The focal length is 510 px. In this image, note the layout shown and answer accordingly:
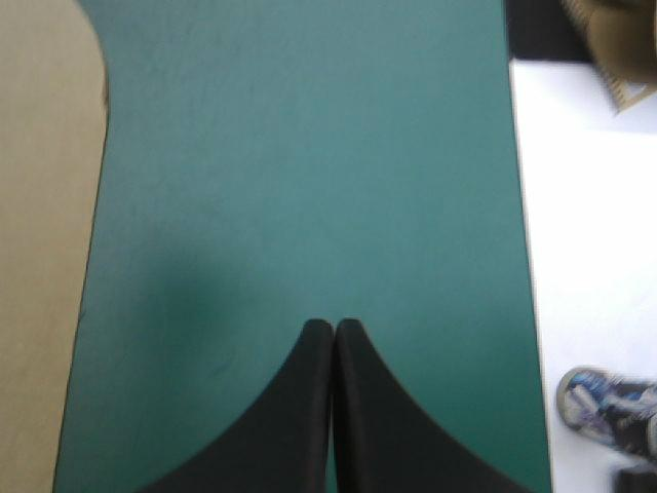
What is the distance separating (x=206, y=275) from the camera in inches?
12.88

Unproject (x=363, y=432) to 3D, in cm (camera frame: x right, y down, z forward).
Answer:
(0.5, 3.0, 7.4)

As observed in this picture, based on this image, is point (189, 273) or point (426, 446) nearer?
point (426, 446)

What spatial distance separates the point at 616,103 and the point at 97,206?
431 mm

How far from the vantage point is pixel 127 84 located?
0.327 m

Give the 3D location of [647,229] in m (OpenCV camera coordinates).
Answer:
(0.279, 0.006, 0.446)

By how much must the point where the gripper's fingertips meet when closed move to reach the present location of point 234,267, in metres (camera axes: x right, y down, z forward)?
(-0.062, -0.003, 0.210)

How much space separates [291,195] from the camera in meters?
0.349

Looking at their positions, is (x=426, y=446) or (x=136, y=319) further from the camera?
(x=136, y=319)

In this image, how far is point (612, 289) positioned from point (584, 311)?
0.035 m

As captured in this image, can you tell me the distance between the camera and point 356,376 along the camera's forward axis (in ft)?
0.300

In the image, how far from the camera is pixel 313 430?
74mm

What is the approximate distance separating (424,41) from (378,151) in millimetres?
99

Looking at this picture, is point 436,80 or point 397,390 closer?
point 397,390

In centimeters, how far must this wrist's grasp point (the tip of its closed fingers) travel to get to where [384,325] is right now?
24.2

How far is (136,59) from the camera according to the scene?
0.331 metres

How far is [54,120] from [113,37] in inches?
2.58

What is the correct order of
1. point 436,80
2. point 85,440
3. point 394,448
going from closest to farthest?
point 394,448, point 85,440, point 436,80

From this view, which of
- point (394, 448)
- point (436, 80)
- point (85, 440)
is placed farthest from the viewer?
point (436, 80)

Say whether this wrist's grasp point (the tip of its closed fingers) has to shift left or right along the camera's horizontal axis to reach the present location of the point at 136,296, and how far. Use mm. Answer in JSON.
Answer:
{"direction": "left", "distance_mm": 119}

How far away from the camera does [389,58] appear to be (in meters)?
0.385

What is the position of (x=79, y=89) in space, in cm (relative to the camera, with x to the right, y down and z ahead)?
(-15.4, -8.3, 31.9)

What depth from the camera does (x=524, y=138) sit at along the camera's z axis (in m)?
0.419

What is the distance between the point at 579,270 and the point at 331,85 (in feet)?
0.829

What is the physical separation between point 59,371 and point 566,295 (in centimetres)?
36.9

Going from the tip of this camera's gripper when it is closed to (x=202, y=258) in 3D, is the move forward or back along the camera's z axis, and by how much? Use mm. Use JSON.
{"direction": "forward", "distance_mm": 205}

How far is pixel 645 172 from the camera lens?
45.3 cm
